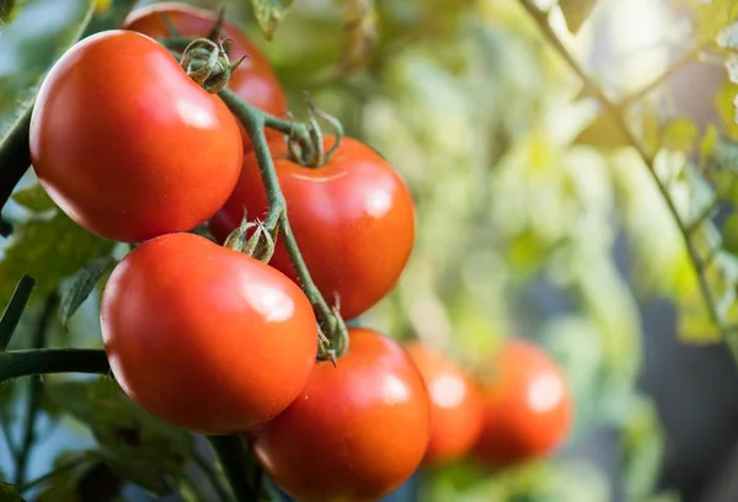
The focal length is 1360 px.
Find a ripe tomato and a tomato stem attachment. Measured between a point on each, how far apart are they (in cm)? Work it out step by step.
Ripe tomato: pixel (207, 335), depth ~ 42.1 cm
Tomato stem attachment: pixel (281, 217), depth ~ 45.1 cm
Offset in the image plane ~ 4.3 cm
Depth offset = 45.1 - 42.1 = 3.0 cm
Straight-line distance = sqrt(offset in the image plane**2 + depth offset**2) = sqrt(4.3**2 + 3.0**2) = 5.2 cm
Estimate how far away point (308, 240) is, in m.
0.478
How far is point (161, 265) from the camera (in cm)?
42.4
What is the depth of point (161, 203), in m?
0.435
